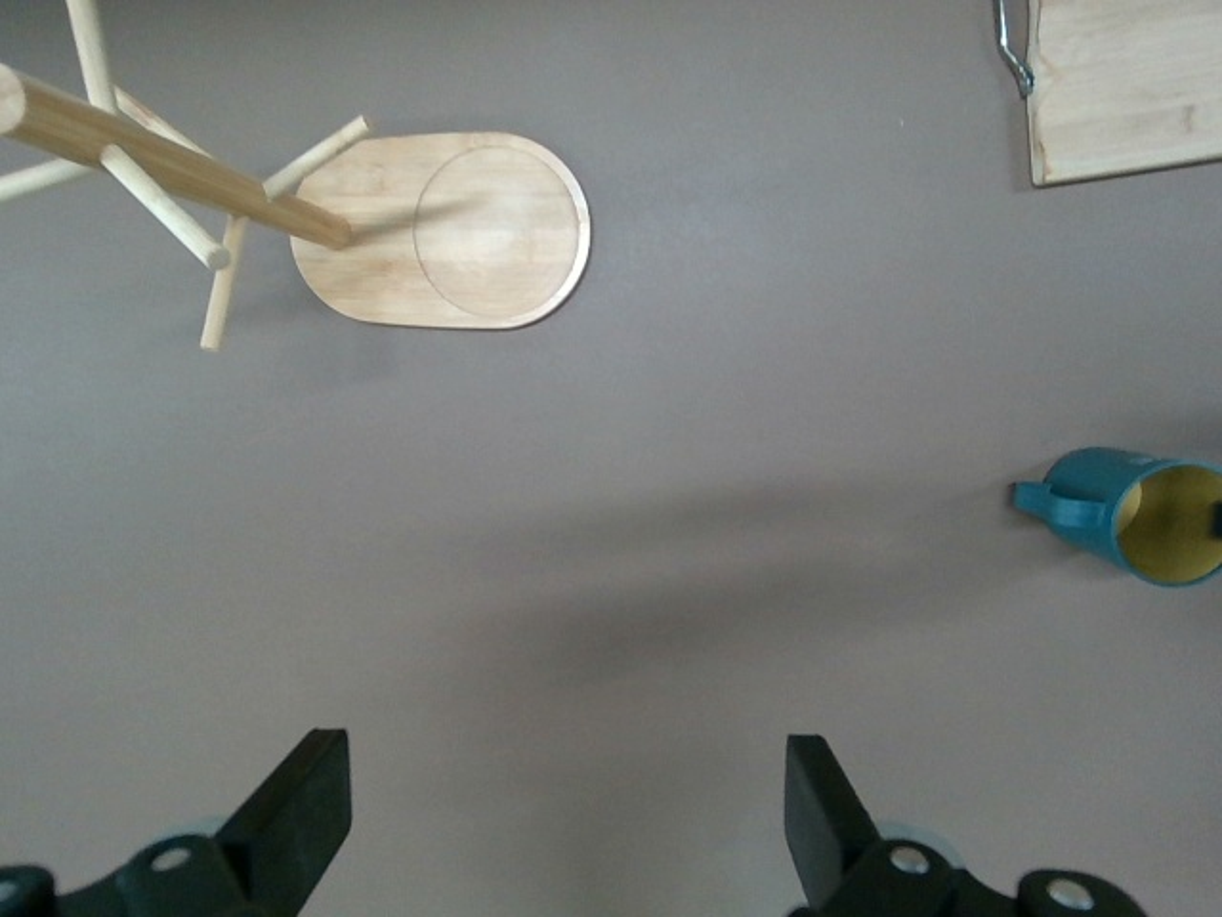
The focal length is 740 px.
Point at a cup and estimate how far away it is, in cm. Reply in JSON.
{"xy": [1114, 507], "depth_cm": 46.2}
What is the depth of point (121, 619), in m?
0.598
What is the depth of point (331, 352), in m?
0.557
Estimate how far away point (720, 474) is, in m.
0.557
